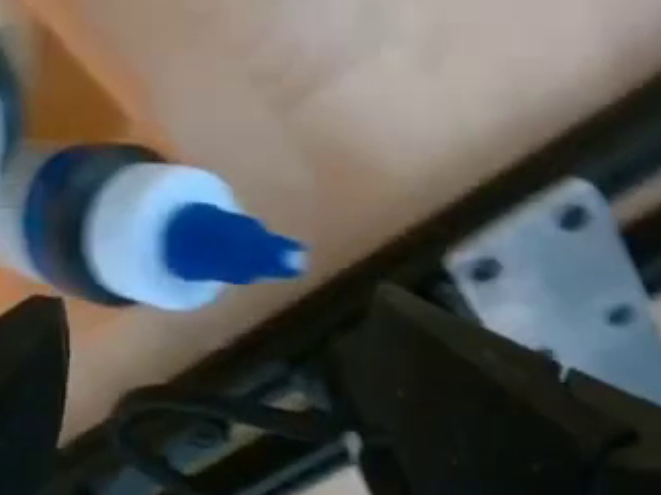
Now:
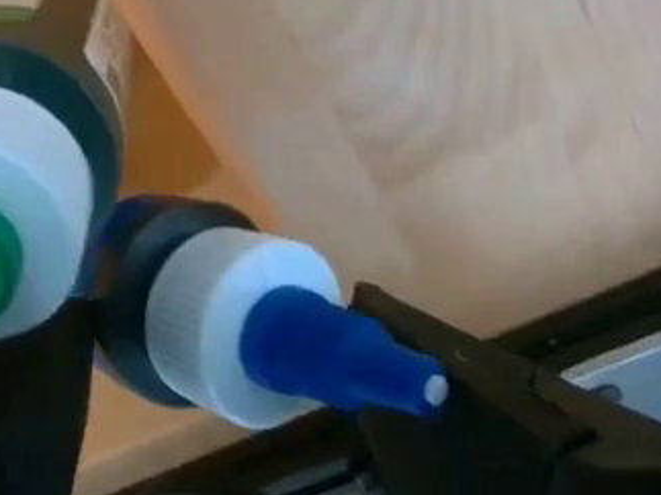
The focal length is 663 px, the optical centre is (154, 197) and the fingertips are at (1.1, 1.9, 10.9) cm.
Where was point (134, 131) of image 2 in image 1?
[47, 94]
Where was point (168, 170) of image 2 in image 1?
[88, 126]
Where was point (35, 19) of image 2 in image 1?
out of view
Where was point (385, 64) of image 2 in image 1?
[260, 3]
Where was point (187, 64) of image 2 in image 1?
[85, 25]
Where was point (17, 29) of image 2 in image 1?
out of view
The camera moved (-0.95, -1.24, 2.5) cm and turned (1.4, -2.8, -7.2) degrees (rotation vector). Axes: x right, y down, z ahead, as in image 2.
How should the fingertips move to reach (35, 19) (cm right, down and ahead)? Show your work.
In image 1: out of view, so can't triangulate
Depth by eye: about 9.7 cm
Right of the camera = (x - centre x) * depth / focal length = (35 - 154) * 9.7 / 663 = -1.7 cm
Down from the camera = (y - centre y) * depth / focal length = (19 - 197) * 9.7 / 663 = -2.6 cm
From the fingertips = (right, down, depth) - fingertips = (-1.7, -2.6, 9.7) - (1.1, 1.9, 10.9) = (-2.8, -4.5, -1.2) cm
Would closing now pinch that exact spot? no
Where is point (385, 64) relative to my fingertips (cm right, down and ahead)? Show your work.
In image 1: (260, 3)
Lens distortion: small
Corrected for the turn = (260, 3) rotated by (-1.4, 2.8, 7.2) degrees = (315, 35)
Disparity in x = 315 - 385 = -70 px
Pixels from centre = 315 - 154 = 161 px
Depth = (focal length * move right - pixels from centre * move ahead) / disparity = (663 * (-0.95) - 161 * 2.5) / (-70) = (-629.85 - 402.5) / (-70) = -1032.35 / (-70) = 14.7 cm
Right of the camera = (x - centre x) * depth / focal length = (385 - 154) * 14.7 / 663 = 5.1 cm
Down from the camera = (y - centre y) * depth / focal length = (64 - 197) * 14.7 / 663 = -2.9 cm
From the fingertips = (right, down, depth) - fingertips = (5.1, -2.9, 14.7) - (1.1, 1.9, 10.9) = (4.0, -4.8, 3.8) cm
Would closing now pinch that exact spot? no
